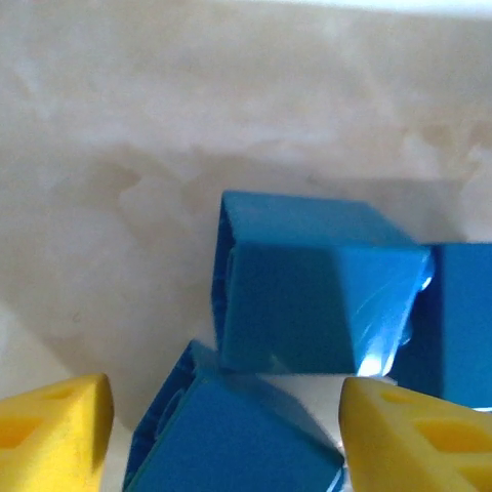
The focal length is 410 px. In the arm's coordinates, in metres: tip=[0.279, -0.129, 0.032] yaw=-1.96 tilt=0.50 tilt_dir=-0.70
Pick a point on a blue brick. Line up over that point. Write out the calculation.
Blue brick: at (239, 441)
Where the gripper would land: (226, 396)
Offset right in the image ≈ 0.000 m
Offset up in the image ≈ -0.005 m
Image right, in the arm's axes = (cos(yaw), sin(yaw)) = (cos(-1.96), sin(-1.96)) = (-0.379, -0.925)
Image up, in the arm's axes = (-sin(yaw), cos(yaw)) = (0.925, -0.379)
Move = offset right × image right + offset up × image up = 0.000 × (-0.379, -0.925) + (-0.005) × (0.925, -0.379) = (-0.005, 0.002) m
Target = tip + move = (0.279, -0.129) + (-0.005, 0.002) = (0.274, -0.127) m
Length of the move = √((-0.005)² + 0.002²) = 0.005 m
Lined up already (within 0.02 m)? 0.005 < 0.02, so yes
